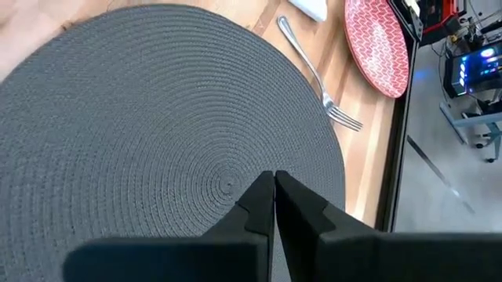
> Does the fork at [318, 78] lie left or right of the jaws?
Measured against the claw, the fork at [318, 78] lies right.
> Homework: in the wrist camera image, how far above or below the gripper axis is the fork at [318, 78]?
In the wrist view, the vertical jog that puts the tool tip in line with the fork at [318, 78] is 1.4 cm up.
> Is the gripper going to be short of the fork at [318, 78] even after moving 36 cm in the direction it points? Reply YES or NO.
NO
